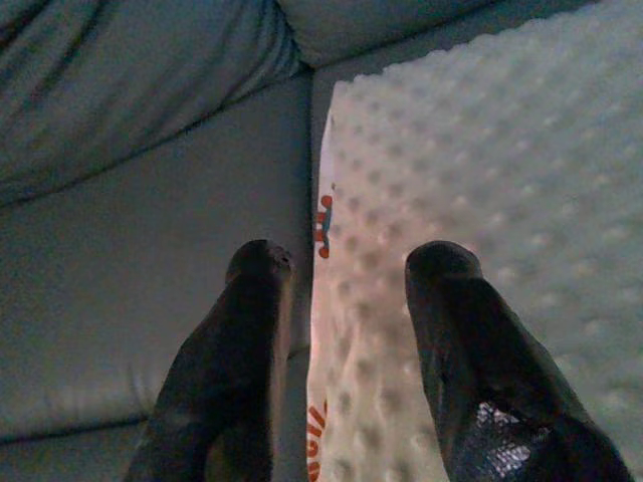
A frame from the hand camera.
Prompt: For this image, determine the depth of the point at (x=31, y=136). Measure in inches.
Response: about 15.3 inches

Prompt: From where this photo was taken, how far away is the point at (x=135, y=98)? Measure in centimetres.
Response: about 36.8 centimetres

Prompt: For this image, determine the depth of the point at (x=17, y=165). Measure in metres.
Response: about 0.415 metres

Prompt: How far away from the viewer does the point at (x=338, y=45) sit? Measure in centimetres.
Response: about 34.1 centimetres

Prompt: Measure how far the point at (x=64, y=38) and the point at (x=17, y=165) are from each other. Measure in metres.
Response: about 0.157 metres

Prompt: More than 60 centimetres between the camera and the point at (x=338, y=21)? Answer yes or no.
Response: no

